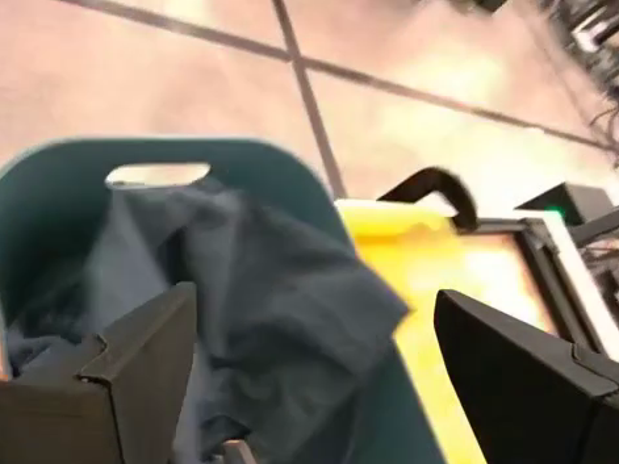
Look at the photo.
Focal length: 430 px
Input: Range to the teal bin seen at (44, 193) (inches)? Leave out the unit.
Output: 7.9
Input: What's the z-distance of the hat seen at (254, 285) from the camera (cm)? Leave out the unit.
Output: 23.0
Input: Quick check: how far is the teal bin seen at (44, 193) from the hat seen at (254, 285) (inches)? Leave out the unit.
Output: 4.5
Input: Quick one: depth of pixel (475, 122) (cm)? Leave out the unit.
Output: 245.2
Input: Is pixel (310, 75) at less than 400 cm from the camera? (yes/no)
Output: yes
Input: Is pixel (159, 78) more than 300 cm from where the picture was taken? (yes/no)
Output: no
